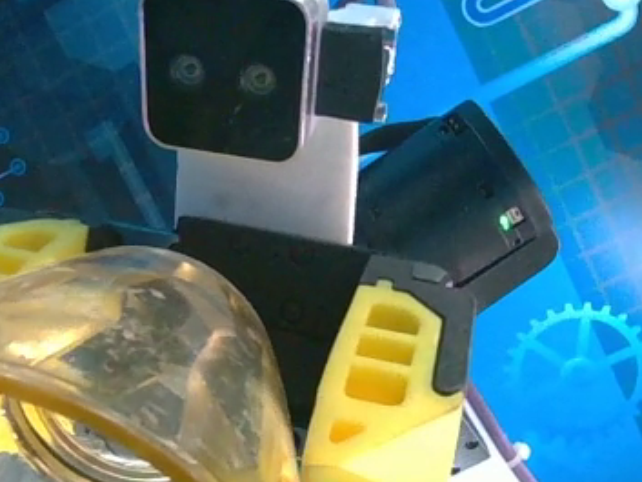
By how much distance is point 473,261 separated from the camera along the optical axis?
25.1 centimetres

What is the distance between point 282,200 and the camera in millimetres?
189

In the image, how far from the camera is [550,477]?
78.1 centimetres

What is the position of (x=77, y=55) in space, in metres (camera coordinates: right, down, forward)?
(-0.253, -0.192, 0.720)

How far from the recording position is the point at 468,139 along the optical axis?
24.3 cm

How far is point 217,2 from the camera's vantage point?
16.3cm

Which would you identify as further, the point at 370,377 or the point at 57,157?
the point at 57,157

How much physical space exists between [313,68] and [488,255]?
11.4 centimetres

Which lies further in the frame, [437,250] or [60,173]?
[60,173]

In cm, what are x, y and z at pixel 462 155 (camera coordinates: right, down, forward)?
(4.7, -2.9, 24.2)

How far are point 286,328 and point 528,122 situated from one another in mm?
598

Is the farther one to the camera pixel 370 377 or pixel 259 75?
pixel 259 75

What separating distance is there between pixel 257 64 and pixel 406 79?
1.872 ft

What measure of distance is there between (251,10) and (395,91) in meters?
0.572

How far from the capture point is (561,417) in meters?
0.770

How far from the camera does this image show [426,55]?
71.1 centimetres

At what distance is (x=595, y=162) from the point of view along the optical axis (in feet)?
2.378
